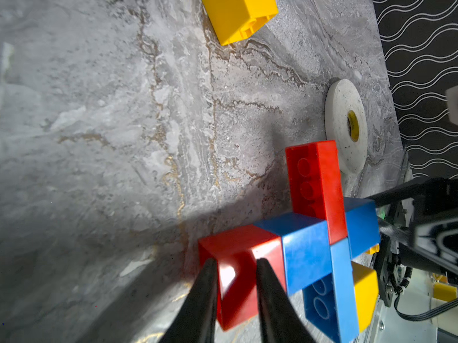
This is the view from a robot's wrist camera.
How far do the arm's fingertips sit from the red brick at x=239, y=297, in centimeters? 1.0 centimeters
